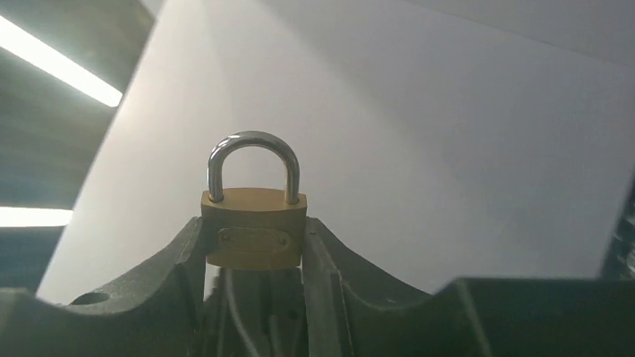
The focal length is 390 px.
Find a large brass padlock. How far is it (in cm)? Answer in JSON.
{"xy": [255, 216], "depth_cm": 13.3}
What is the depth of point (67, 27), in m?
2.30
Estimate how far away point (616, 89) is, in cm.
69.8
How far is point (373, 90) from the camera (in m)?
0.77
